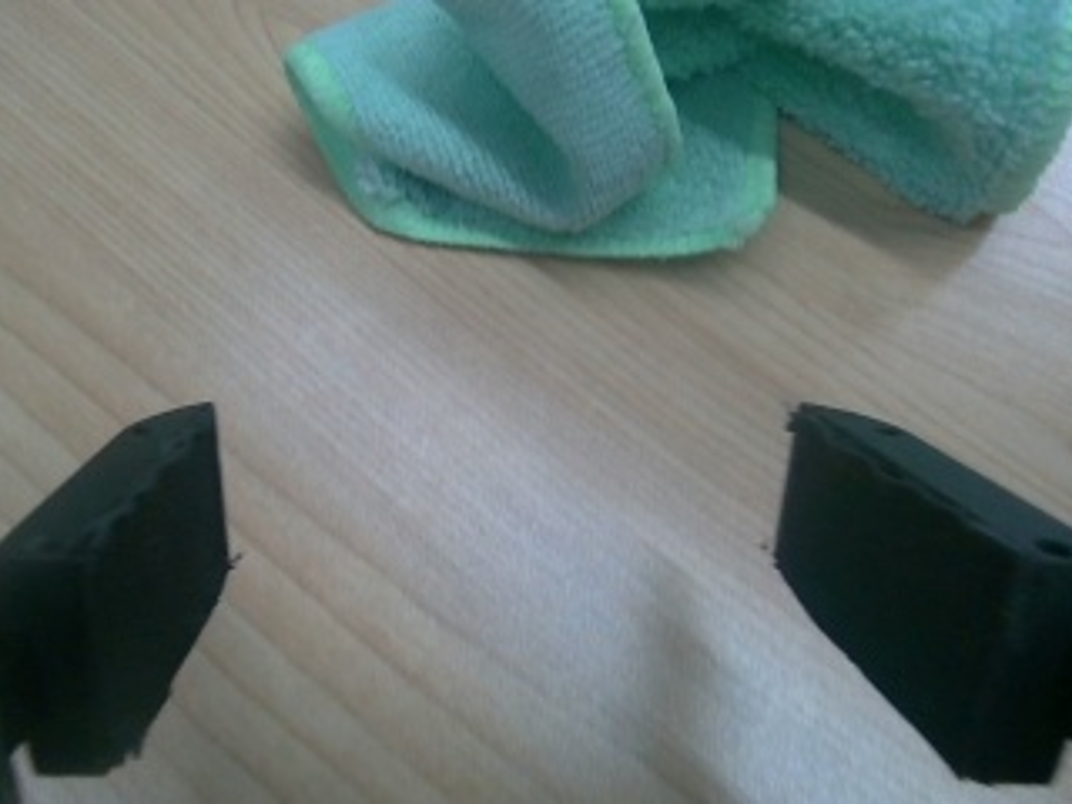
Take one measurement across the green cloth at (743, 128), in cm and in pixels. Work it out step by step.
Real size ≈ 14.8 cm
Opposite edges: (313, 128), (1063, 128)
Apparent size = 1063 - 313 = 750 px
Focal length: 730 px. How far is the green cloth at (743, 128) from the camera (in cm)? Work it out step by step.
Distance from the camera = focal length · real size / apparent size = 730 · 14.8 / 750 = 14.4 cm
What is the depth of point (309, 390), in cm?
15.4
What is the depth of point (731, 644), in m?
0.127
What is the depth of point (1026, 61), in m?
0.131
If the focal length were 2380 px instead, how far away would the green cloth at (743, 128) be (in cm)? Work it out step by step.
Distance from the camera = focal length · real size / apparent size = 2380 · 14.8 / 750 = 47.0 cm
